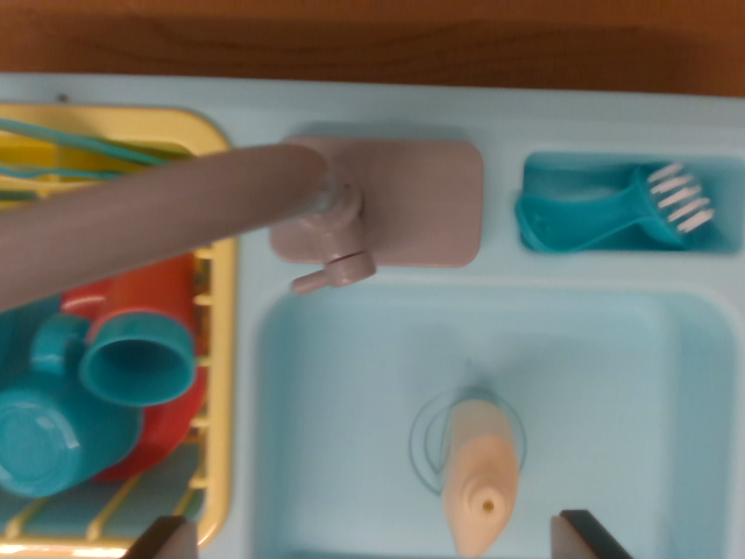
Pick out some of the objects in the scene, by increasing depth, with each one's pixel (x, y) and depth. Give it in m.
- beige faucet: [58, 243]; 0.122 m
- red cup: [141, 335]; 0.265 m
- teal mug: [56, 436]; 0.279 m
- yellow dish rack: [176, 133]; 0.286 m
- teal dish brush: [668, 203]; 0.302 m
- red plate: [165, 425]; 0.338 m
- light blue sink: [622, 372]; 0.358 m

